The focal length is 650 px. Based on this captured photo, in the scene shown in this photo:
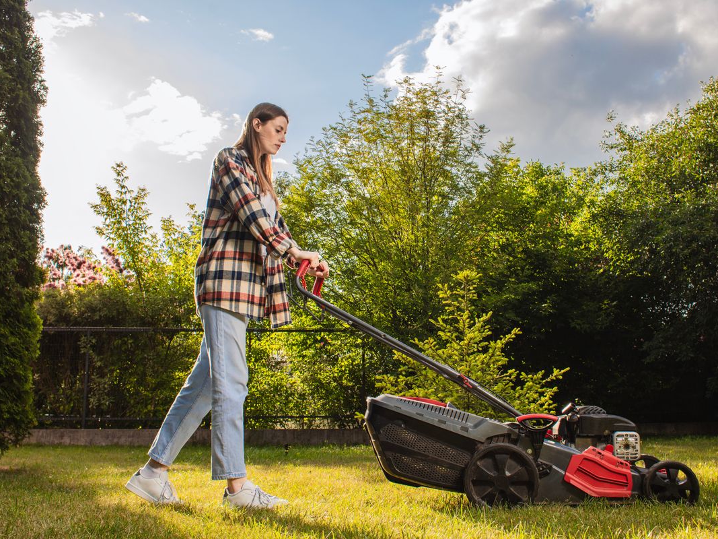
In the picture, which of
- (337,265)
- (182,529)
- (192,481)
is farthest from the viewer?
(337,265)

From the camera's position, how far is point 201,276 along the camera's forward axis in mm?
3230

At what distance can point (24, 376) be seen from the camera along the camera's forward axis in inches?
207

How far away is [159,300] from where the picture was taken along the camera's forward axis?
896 cm

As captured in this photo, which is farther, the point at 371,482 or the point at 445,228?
the point at 445,228

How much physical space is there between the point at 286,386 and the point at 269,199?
5.79 metres

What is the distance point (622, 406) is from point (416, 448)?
8.98m

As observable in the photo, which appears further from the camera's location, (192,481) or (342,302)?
(342,302)

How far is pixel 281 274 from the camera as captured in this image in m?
3.47

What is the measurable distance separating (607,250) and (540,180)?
19.3 ft

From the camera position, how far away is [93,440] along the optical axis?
27.9 ft

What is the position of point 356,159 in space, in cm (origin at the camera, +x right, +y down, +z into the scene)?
(-3, -179, 1055)

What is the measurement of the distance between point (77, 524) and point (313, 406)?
6280 mm

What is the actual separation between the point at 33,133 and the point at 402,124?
20.3 ft

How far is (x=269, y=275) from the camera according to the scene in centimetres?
343

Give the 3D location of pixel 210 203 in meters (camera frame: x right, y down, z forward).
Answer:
(-0.76, -0.34, 3.35)

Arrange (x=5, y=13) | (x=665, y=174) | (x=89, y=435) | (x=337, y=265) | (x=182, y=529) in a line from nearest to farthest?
1. (x=182, y=529)
2. (x=5, y=13)
3. (x=89, y=435)
4. (x=337, y=265)
5. (x=665, y=174)

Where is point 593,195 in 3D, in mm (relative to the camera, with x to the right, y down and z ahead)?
(6523, -2066, 17912)

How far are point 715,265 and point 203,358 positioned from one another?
965 cm

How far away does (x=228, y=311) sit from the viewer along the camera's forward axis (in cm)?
318

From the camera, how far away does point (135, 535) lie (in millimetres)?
2481

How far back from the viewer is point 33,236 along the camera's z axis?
5.39 meters

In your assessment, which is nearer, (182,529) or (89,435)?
(182,529)
